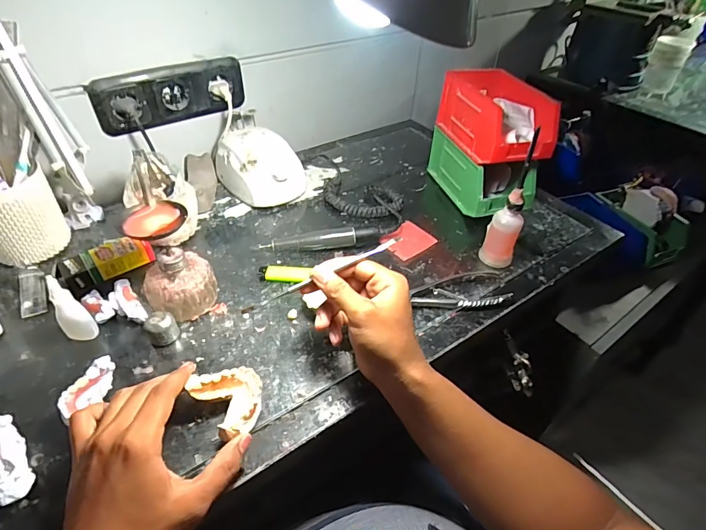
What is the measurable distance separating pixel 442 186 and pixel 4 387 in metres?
0.62

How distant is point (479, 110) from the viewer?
22.16 inches

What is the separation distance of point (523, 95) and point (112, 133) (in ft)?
1.94

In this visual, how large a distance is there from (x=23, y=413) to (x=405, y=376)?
1.198ft

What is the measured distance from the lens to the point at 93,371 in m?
0.39

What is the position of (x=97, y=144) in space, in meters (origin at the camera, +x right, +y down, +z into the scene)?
(-0.368, -0.174, 0.595)

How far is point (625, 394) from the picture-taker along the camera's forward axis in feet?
3.97

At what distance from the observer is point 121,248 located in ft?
1.71

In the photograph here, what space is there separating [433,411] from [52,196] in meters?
0.53

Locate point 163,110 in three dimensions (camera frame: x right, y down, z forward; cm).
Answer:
(-28.6, -23.2, 62.1)

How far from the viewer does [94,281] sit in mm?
499

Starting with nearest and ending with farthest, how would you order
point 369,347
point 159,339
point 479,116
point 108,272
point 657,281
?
point 369,347 → point 159,339 → point 108,272 → point 479,116 → point 657,281

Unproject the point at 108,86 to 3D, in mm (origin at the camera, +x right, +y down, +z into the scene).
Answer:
(-332, -242, 560)

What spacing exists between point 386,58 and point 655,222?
0.59 meters

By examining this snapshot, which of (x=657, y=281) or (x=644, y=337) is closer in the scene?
(x=657, y=281)

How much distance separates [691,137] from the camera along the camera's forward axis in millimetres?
832

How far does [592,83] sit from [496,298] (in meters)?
0.76

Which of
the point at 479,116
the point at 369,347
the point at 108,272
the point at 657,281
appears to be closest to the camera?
the point at 369,347

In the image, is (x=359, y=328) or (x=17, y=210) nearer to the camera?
(x=359, y=328)

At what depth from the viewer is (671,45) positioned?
3.575 feet

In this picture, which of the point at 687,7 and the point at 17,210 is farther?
the point at 687,7

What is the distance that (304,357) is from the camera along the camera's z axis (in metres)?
0.44

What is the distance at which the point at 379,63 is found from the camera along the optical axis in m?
0.83
